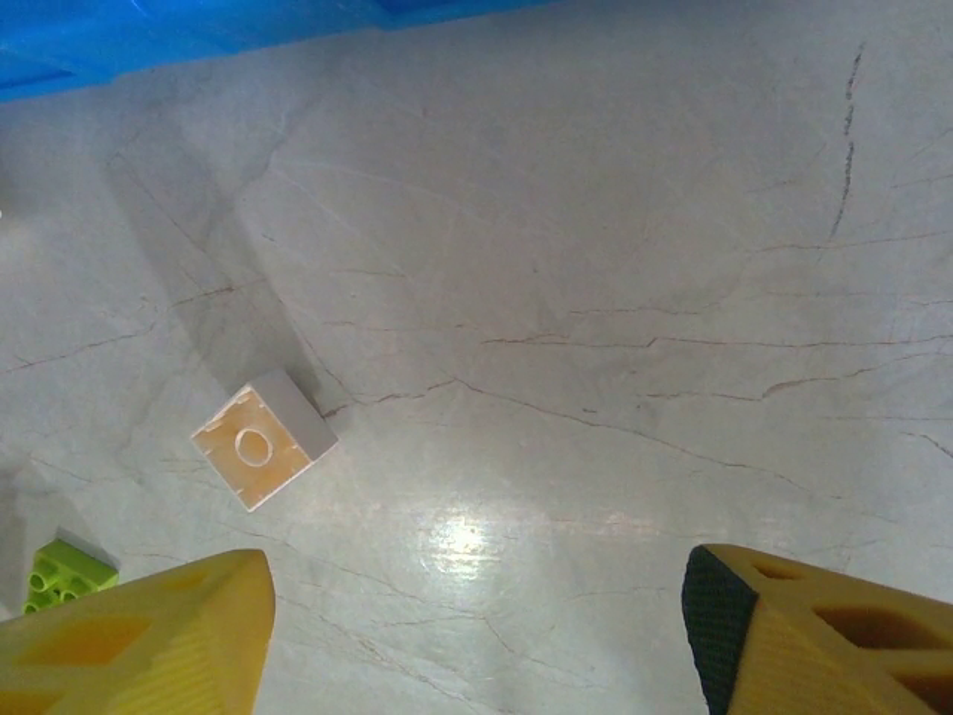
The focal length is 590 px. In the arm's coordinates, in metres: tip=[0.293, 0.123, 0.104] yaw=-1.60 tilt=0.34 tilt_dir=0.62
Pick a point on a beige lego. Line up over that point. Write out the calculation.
Beige lego: at (265, 440)
Going straight down, the gripper lands at: (538, 415)
Error right in the picture ≈ -0.083 m
Error up in the picture ≈ -0.006 m
Picture right, in the arm's axes = (cos(yaw), sin(yaw)) = (cos(-1.60), sin(-1.60)) = (-0.029, -1.000)
Picture up, in the arm's axes = (-sin(yaw), cos(yaw)) = (1.000, -0.029)
Move = error right × picture right + error up × picture up = -0.083 × (-0.029, -1.000) + (-0.006) × (1.000, -0.029) = (-0.004, 0.083) m
Goal = tip + move = (0.293, 0.123) + (-0.004, 0.083) = (0.289, 0.206) m
Length of the move = √((-0.004)² + 0.083²) = 0.083 m
Lined up before the move (within 0.02 m)? 0.083 ≥ 0.02, so no
